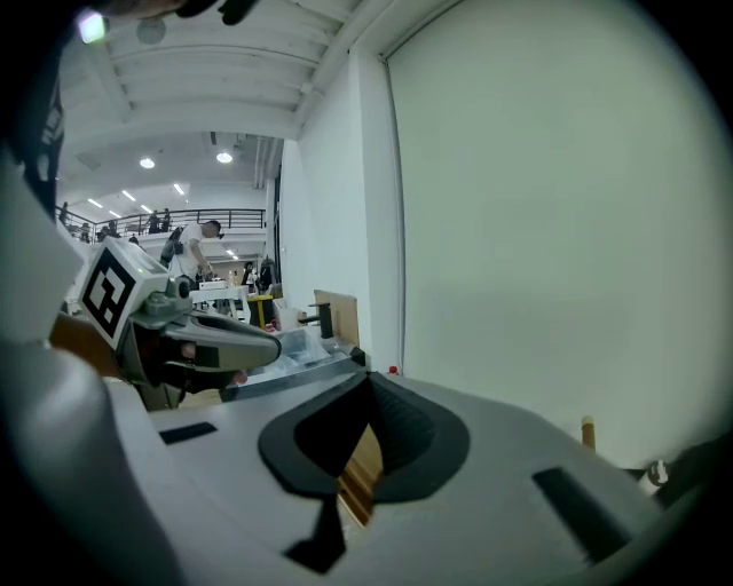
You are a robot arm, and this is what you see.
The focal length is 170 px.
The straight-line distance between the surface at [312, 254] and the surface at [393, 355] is 90.2 cm.
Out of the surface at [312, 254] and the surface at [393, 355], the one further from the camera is the surface at [312, 254].
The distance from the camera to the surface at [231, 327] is 15.8 cm.
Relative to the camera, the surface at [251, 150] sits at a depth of 390.6 cm.
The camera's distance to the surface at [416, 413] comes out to 6.4 cm.
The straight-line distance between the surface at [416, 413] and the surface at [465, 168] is 67.0 cm.
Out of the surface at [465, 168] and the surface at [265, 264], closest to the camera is the surface at [465, 168].
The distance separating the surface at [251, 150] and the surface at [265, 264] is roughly 374.1 cm.
